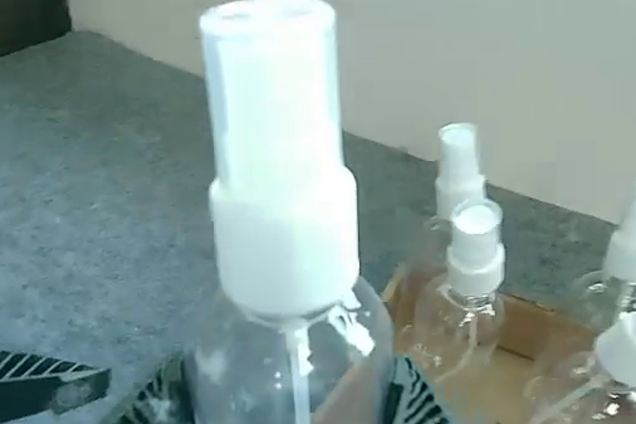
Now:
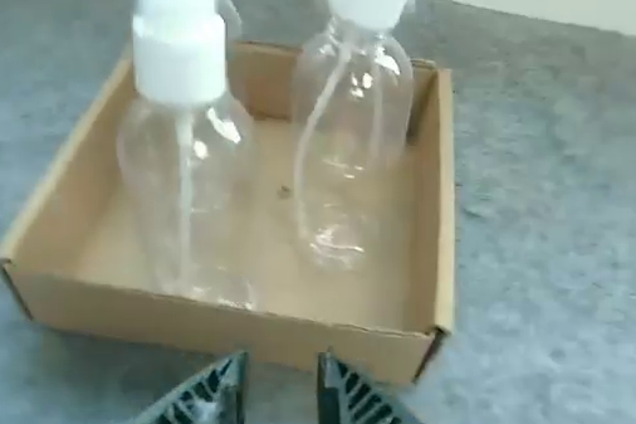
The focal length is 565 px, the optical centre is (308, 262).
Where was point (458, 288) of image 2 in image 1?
out of view
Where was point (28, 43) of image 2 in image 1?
hidden
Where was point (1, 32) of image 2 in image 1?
hidden
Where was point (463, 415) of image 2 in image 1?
out of view
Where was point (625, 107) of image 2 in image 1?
out of view
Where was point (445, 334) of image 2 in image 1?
out of view
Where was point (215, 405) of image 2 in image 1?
on the gripper
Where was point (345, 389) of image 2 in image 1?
on the gripper
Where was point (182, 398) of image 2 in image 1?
on the gripper
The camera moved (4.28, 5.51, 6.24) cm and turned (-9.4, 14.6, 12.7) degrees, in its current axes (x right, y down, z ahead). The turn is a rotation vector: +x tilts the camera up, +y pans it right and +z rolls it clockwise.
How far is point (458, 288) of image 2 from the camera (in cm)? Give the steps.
Same point in image 1: out of view, so can't triangulate
Depth ≈ 24.1 cm
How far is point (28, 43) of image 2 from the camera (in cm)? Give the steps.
Same point in image 1: hidden, so can't triangulate
Depth ≈ 34.3 cm
